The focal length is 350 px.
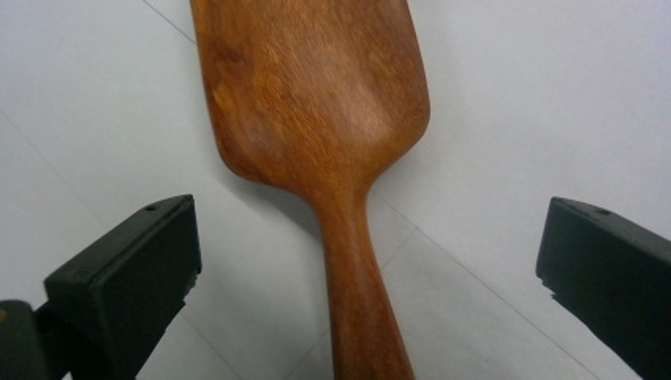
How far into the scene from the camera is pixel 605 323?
7.2 cm

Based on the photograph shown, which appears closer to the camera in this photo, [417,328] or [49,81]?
[417,328]

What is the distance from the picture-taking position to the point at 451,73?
164 mm

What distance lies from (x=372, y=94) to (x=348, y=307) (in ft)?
0.231

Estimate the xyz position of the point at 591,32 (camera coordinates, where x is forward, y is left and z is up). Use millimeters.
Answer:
(165, -124, 76)

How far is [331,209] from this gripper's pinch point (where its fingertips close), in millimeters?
11

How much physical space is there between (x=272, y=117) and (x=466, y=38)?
11.0 centimetres

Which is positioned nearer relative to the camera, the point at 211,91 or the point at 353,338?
the point at 353,338

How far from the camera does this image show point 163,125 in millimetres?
166

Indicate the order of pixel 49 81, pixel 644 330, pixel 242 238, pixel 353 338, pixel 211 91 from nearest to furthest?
pixel 644 330
pixel 353 338
pixel 211 91
pixel 242 238
pixel 49 81

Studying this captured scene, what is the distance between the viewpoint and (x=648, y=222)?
141mm

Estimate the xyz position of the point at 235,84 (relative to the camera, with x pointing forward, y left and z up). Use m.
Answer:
(0.124, 0.036, 0.038)

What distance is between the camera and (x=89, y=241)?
0.154 m

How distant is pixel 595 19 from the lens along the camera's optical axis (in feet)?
0.547

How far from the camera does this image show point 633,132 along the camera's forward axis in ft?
0.497

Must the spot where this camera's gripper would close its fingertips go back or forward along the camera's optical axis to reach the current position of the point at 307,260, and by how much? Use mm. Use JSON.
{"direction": "forward", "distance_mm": 34}

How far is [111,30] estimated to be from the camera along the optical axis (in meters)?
0.183

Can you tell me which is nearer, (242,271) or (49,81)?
(242,271)

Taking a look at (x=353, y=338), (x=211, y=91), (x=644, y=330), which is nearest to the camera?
(x=644, y=330)

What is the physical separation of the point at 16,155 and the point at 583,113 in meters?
0.269

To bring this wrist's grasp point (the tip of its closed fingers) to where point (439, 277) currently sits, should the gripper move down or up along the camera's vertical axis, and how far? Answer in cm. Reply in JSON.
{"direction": "down", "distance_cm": 3.0}

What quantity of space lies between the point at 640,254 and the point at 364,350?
0.064 meters

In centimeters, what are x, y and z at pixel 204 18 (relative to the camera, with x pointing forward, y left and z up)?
(12.8, 4.9, 6.4)

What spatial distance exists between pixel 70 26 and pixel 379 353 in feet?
0.736

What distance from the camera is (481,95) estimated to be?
0.160 m

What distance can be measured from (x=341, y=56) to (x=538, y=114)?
0.324 feet

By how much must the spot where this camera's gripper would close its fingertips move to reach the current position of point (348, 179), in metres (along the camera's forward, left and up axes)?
(0.006, 0.004, 0.010)
